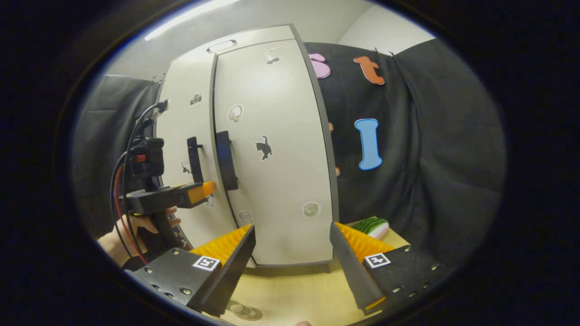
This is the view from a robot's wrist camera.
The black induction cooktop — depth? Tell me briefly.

This photo doesn't show any black induction cooktop.

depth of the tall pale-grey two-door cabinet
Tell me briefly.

Looks like 31.1 centimetres.

